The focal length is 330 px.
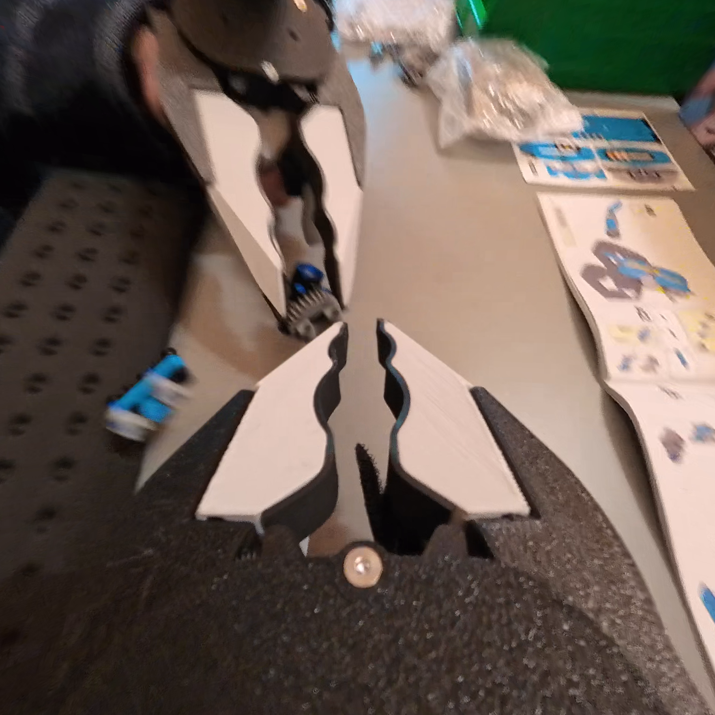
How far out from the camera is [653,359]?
20.8cm

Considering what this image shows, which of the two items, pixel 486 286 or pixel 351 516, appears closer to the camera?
pixel 351 516

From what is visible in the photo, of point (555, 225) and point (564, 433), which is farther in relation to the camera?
point (555, 225)

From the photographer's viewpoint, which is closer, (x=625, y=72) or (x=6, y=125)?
(x=6, y=125)

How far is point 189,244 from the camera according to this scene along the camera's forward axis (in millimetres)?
239

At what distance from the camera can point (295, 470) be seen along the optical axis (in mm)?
72

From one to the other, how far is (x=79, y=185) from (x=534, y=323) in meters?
0.333

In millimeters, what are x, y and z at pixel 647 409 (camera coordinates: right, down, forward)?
(173, 31, 189)

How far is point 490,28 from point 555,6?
0.192 ft

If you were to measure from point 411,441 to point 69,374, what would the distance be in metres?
0.190

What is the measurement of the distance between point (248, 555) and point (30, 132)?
1.016ft

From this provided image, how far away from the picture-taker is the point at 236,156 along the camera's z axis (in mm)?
148

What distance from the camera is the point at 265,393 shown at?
0.309ft

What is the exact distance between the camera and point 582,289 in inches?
9.29

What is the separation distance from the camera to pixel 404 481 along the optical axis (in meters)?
0.069

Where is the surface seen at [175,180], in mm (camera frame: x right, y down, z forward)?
(-133, -129, 244)

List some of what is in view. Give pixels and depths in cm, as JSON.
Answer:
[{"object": "leaflet", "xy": [601, 154], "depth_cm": 32.4}, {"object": "assembly", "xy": [308, 293], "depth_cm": 16.1}, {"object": "dark perforated mat", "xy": [61, 306], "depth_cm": 19.1}, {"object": "green box", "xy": [609, 24], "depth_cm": 32.1}, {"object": "open instruction booklet", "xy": [651, 306], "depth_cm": 22.7}]

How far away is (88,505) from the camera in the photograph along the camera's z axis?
0.504 ft
